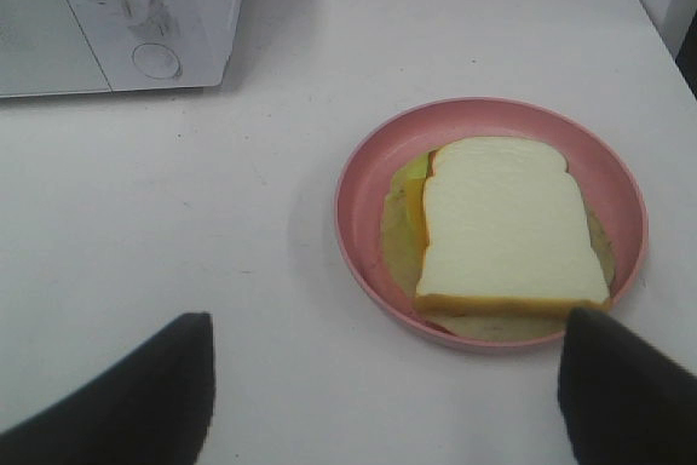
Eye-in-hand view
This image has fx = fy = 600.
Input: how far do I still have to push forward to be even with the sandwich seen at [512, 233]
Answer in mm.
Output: The sandwich seen at [512, 233]: 233 millimeters.
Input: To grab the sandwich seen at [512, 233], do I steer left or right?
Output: Right, as far as I can tell.
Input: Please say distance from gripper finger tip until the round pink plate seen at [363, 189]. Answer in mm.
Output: It measures 326 millimeters.
